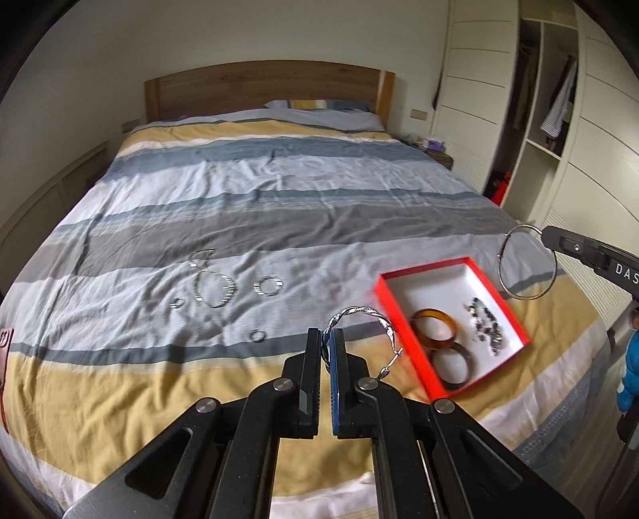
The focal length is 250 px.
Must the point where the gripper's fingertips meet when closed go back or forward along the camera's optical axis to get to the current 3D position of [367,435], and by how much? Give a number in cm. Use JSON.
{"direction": "back", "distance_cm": 6.6}

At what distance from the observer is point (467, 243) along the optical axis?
519 millimetres

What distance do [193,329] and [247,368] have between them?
10.0 cm

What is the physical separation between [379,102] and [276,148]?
1159mm

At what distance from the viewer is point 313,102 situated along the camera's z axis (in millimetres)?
1427

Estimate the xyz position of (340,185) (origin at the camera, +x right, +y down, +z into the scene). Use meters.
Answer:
(0.047, -0.258, 0.700)

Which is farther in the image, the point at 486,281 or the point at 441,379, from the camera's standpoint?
the point at 486,281

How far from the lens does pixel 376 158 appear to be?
95.8 cm

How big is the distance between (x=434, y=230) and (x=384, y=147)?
82.3cm

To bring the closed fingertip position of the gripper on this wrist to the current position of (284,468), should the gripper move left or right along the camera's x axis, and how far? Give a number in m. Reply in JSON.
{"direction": "left", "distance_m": 0.039}

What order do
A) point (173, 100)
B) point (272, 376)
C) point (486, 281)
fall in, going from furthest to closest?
point (173, 100), point (486, 281), point (272, 376)

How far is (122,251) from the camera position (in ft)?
1.285

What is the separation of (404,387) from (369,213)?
421 millimetres

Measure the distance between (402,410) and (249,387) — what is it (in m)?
0.239

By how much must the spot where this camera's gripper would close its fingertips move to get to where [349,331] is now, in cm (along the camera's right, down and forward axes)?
(3.4, 4.7, 20.1)

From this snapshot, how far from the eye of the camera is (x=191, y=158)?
84.1cm

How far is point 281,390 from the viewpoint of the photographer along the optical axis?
0.074 meters

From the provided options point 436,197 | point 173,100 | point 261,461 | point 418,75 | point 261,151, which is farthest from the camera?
point 418,75

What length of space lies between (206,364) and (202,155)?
0.934 meters

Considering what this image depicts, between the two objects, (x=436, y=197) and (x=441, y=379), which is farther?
(x=436, y=197)

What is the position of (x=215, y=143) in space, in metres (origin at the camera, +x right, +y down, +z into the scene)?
(-0.539, -0.629, 1.002)

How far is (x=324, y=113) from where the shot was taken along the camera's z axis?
1356mm

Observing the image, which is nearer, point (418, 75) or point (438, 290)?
point (438, 290)

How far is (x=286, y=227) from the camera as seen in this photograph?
0.500m

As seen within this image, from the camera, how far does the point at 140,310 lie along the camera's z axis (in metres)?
0.300

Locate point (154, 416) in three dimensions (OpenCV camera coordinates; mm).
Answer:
(-198, 167, 197)

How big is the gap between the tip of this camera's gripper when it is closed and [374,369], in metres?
0.190
